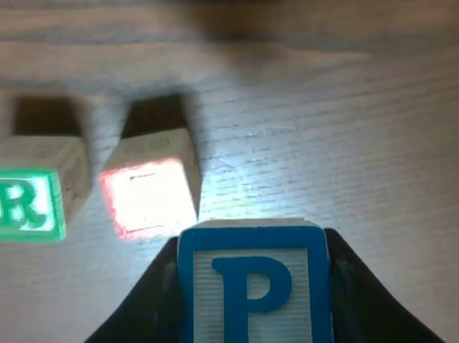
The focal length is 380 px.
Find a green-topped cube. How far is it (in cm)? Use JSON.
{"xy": [31, 178], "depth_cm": 13.2}
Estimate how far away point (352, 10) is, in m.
0.147
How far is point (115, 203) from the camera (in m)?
0.137
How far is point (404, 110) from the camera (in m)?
0.162
